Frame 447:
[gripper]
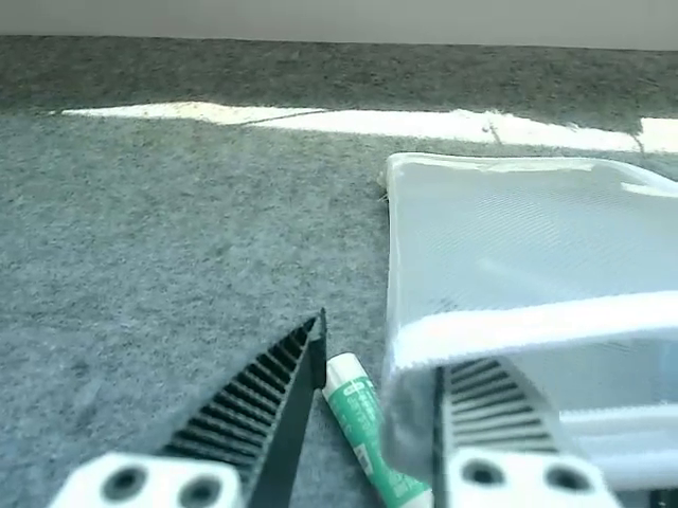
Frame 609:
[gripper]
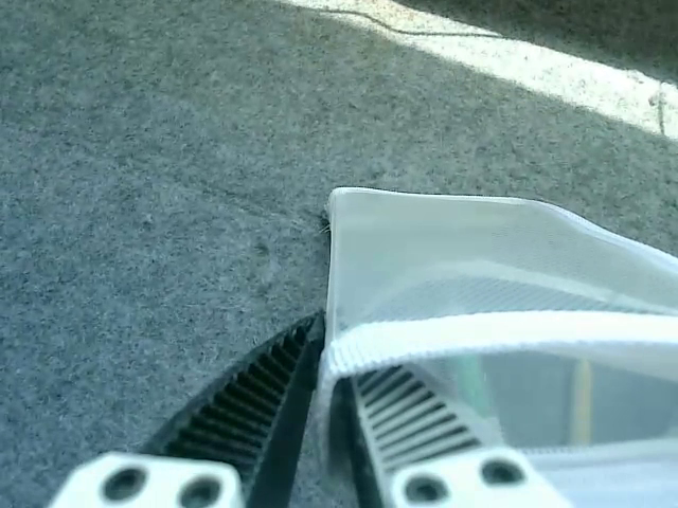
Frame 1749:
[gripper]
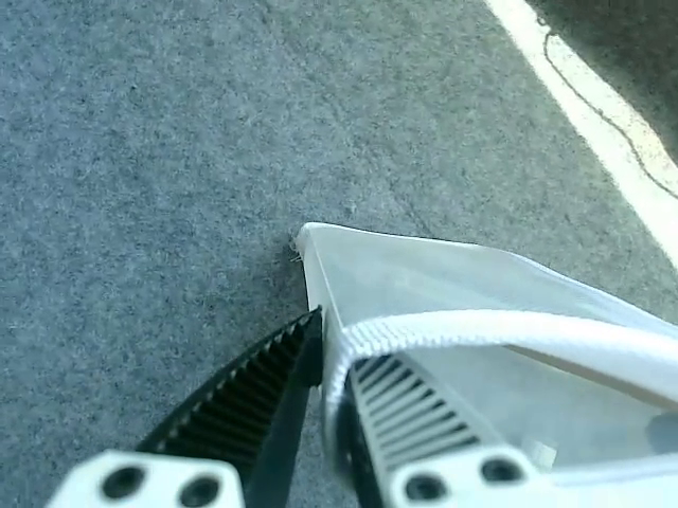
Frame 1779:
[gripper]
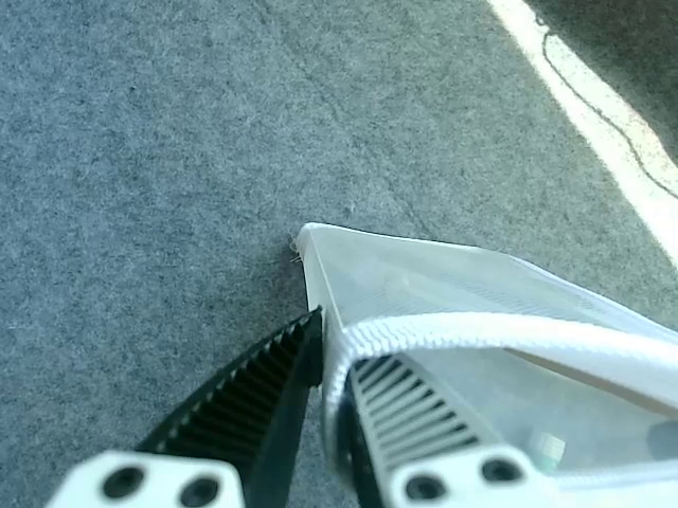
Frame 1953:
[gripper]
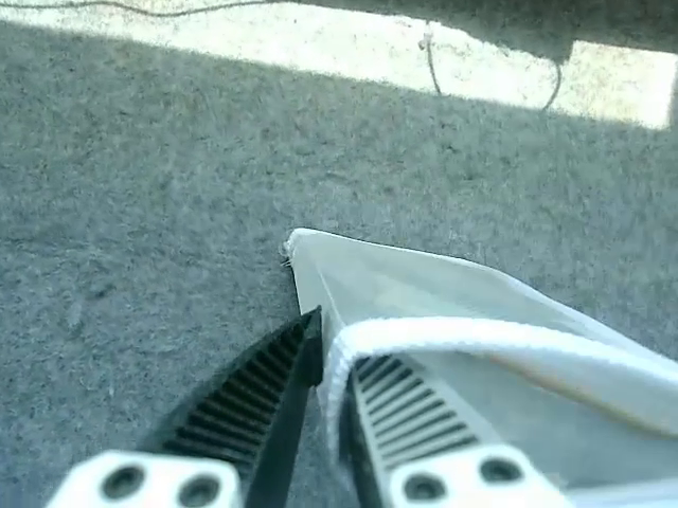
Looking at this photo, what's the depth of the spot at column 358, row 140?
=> 12.7 inches
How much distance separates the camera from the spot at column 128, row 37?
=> 12.6 inches
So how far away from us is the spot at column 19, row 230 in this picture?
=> 11.3 inches
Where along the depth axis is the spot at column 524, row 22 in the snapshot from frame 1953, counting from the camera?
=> 13.9 inches
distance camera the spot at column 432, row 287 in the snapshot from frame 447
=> 9.5 inches
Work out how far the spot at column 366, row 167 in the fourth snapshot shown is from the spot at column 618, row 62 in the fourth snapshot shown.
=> 8.6 inches
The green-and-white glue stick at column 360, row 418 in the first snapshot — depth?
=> 7.1 inches
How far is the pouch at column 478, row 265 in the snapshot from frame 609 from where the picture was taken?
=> 10.7 inches
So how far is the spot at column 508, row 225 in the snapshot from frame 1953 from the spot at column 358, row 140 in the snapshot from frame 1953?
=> 4.5 inches
